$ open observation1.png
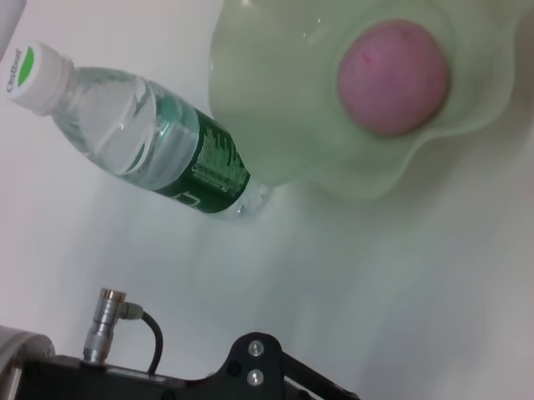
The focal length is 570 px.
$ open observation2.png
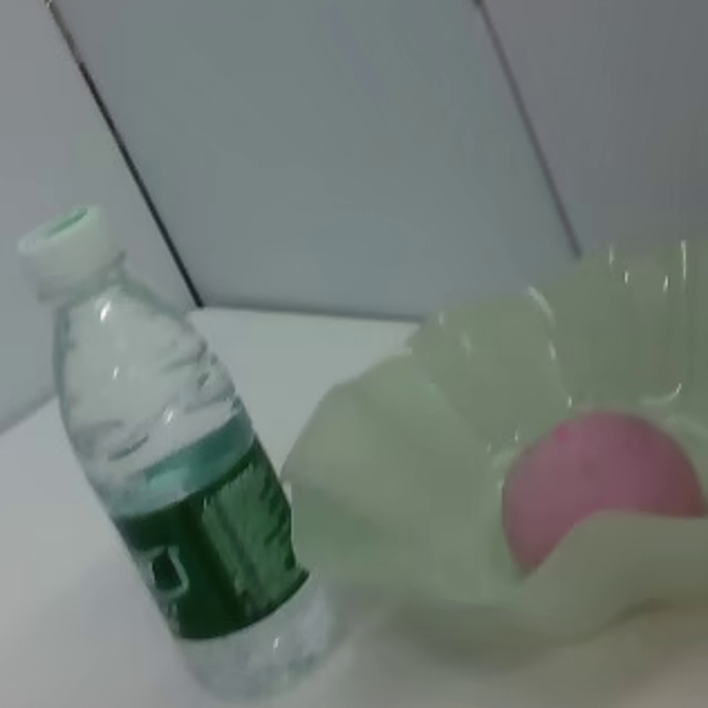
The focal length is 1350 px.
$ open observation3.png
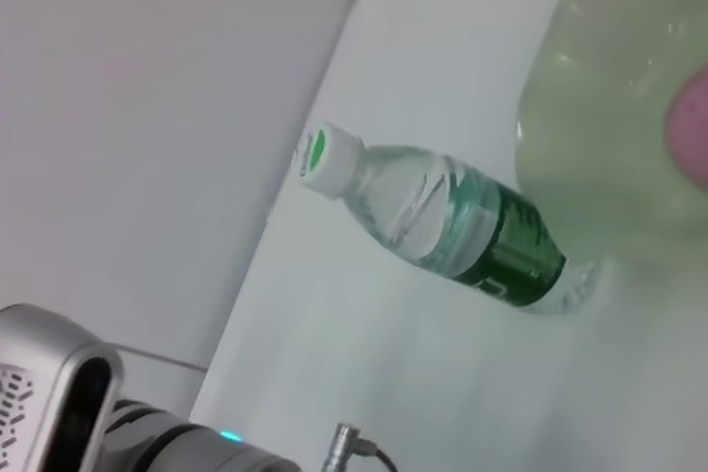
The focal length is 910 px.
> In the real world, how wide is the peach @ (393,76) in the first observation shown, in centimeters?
6.4
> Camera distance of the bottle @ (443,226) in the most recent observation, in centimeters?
45.3
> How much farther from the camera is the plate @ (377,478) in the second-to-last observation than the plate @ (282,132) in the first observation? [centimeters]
14.2
